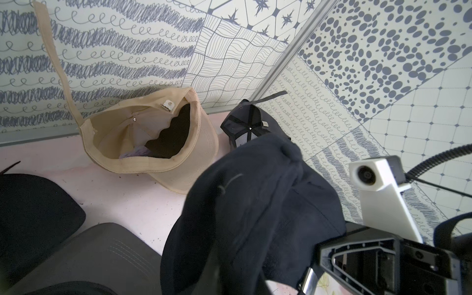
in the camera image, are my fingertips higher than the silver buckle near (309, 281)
Yes

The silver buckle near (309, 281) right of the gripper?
Yes

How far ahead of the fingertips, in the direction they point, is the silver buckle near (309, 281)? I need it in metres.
0.016 metres

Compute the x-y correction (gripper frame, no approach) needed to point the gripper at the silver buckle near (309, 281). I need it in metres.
Right: 0.068 metres, down: 0.079 metres

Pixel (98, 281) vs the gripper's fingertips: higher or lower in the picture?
Lower

